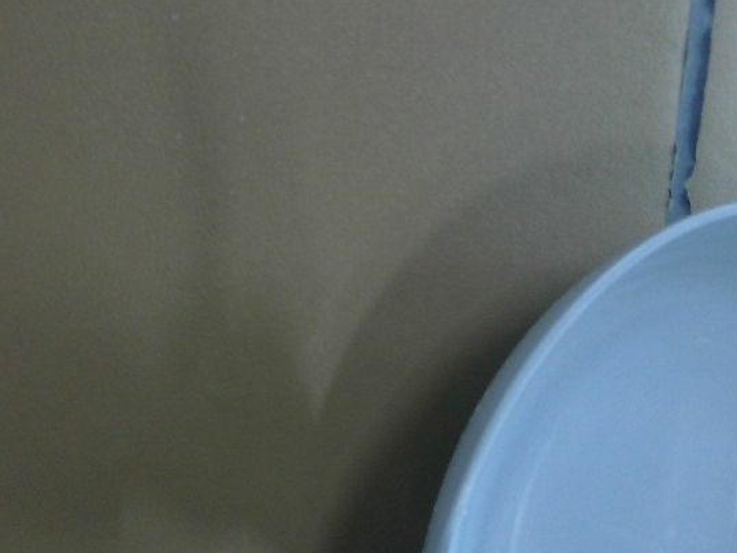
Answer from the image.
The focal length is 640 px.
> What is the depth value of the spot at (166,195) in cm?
13.0
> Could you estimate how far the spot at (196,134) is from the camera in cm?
13.1
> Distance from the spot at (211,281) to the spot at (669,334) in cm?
12.8
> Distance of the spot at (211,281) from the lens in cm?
13.6
